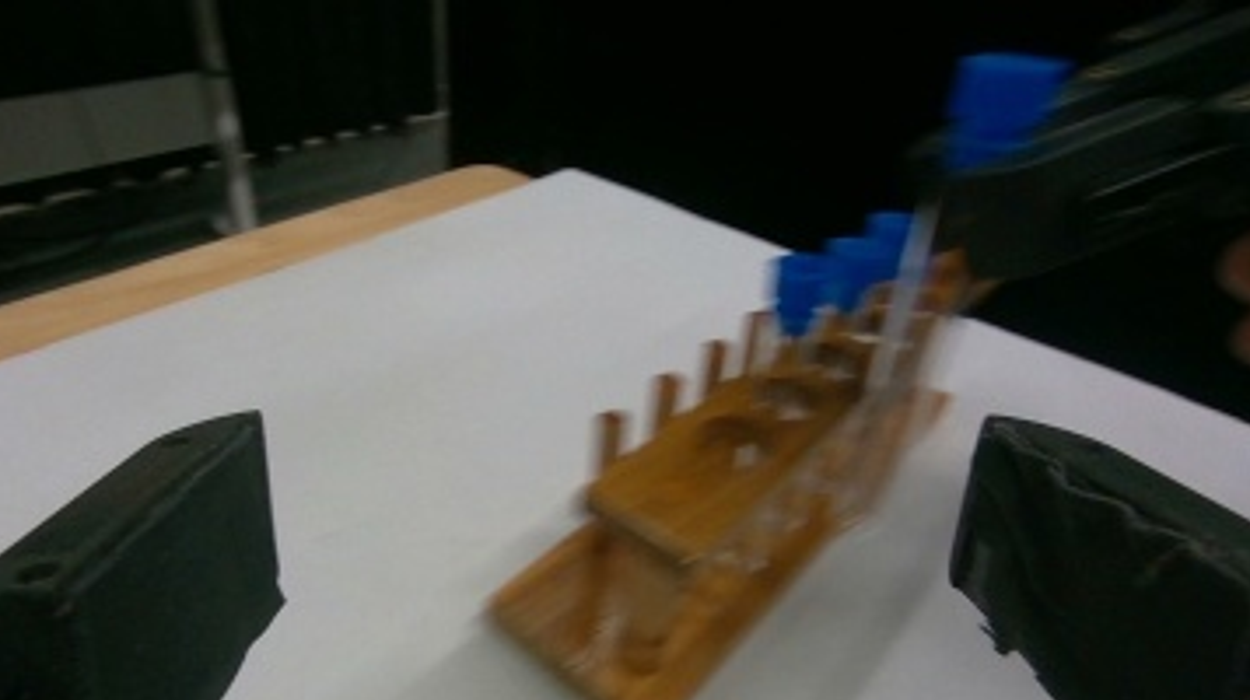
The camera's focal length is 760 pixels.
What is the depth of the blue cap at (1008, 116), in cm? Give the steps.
True size ≈ 1.8 cm
Opposite edges: (1008, 54), (1008, 152)
Apparent size = 152 - 54 = 98 px
Depth = focal length · true size / apparent size = 760 · 1.8 / 98 = 14.0 cm
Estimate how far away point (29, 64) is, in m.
1.607
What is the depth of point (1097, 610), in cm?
7.1
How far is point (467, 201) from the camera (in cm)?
59.6
